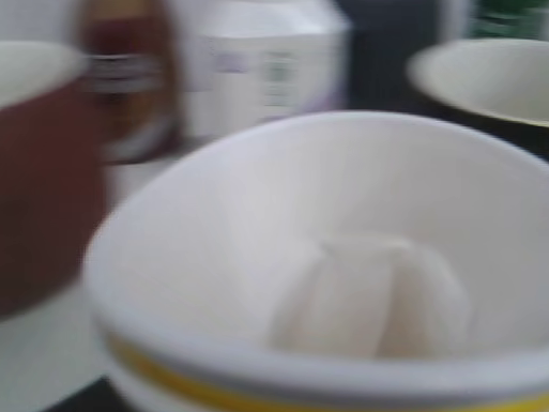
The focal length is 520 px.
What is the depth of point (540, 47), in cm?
21.6
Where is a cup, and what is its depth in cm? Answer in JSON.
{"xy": [46, 167], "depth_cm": 18.6}
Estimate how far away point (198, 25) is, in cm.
37.1
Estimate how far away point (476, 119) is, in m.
0.155
